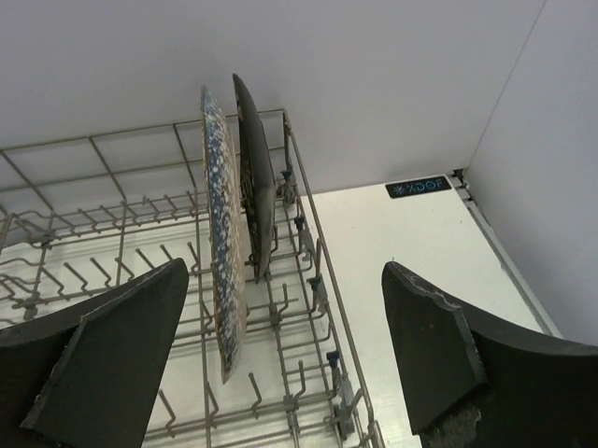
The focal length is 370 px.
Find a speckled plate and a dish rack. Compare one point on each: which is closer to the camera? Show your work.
Speckled plate: pixel (222, 189), depth: about 23.8 cm
Dish rack: pixel (291, 396), depth: about 40.1 cm
Depths: 23.8 < 40.1
Answer: speckled plate
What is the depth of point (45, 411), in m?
0.066
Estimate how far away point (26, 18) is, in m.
0.354
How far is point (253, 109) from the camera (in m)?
0.394
